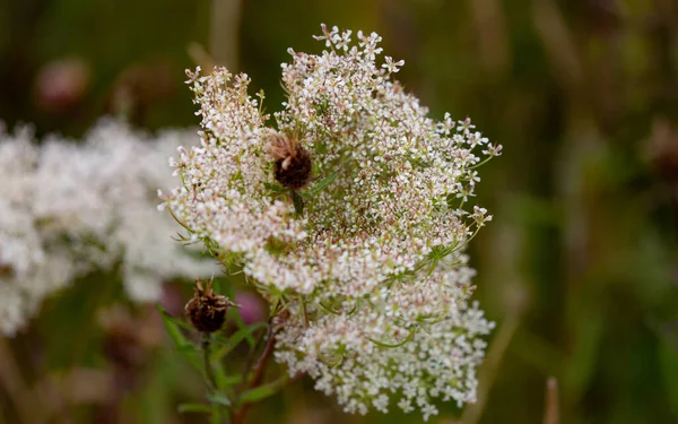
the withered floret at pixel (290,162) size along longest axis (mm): 16
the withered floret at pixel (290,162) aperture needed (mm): 10
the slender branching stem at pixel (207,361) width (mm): 2
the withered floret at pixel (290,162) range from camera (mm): 308
